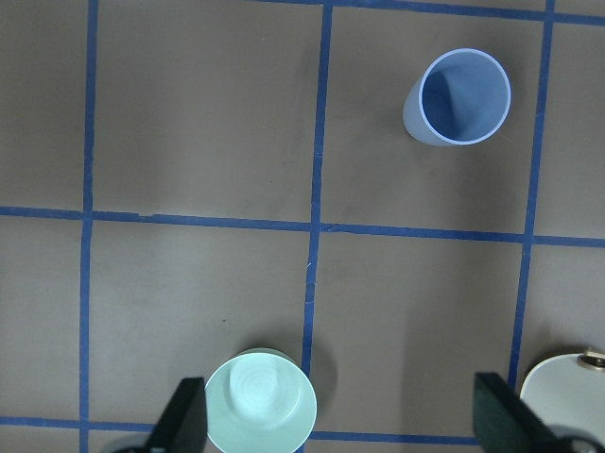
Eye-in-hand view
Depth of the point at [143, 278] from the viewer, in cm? 47.6 centimetres
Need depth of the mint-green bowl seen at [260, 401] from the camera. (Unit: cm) 48.8 centimetres
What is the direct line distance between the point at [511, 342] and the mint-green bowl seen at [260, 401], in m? 0.291 metres
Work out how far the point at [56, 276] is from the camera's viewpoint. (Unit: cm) 47.2 centimetres
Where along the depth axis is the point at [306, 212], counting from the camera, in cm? 47.6 centimetres
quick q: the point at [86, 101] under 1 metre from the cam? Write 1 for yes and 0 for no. 1
